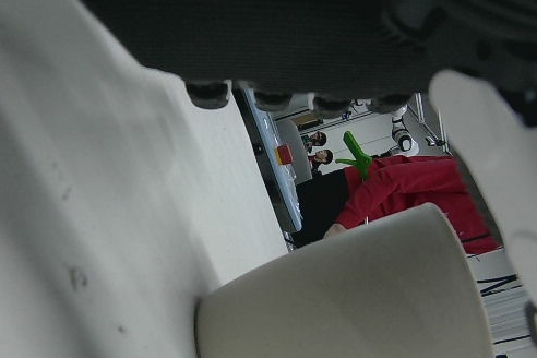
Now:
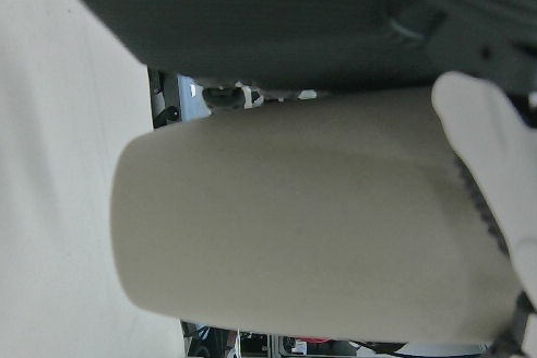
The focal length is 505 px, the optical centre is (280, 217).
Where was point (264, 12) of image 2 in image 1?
on the gripper
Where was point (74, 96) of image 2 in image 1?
[245, 191]
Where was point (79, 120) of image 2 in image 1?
[252, 207]
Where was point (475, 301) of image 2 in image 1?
out of view
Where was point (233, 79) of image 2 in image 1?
on the gripper
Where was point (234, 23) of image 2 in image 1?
on the gripper
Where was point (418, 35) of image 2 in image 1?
on the gripper
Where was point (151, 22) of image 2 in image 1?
on the gripper
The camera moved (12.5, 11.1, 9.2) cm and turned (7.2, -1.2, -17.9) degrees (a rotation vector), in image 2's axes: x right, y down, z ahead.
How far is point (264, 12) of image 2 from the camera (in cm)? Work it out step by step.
Same point in image 1: it moves with the camera, so can't triangulate
Estimated depth ≈ 7.9 cm
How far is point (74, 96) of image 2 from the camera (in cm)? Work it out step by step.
Same point in image 1: (245, 191)
Lens distortion: small
With the camera's turn undone = (245, 191) rotated by (-7.2, 1.2, 17.9) degrees = (255, 246)
Shift in x = 255 - 74 = 181 px
Pixels from centre = 255 - 280 = -25 px
Depth = (focal length · move right - pixels from centre · move ahead) / shift = (505 · 12.5 - (-25) · 9.2) / 181 = (6312.5 - (-230)) / 181 = 6542.5 / 181 = 36.1 cm
